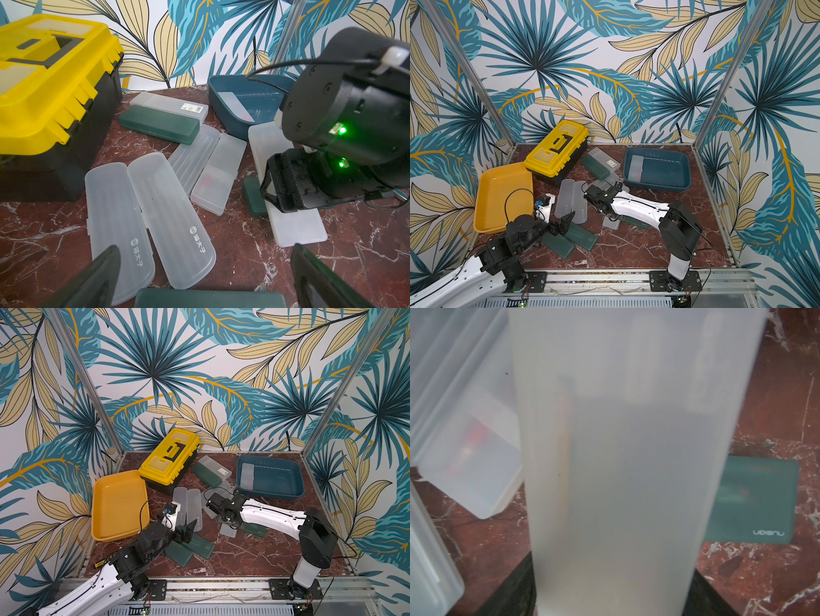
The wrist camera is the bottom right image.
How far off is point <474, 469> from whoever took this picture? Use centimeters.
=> 13.5 centimeters
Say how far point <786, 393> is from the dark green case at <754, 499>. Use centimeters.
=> 10.9 centimeters
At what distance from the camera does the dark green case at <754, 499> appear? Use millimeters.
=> 156 millimeters
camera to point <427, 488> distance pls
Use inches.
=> 6.0 inches
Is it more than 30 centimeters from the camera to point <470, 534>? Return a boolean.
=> false
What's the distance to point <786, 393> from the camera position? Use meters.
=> 0.183 meters
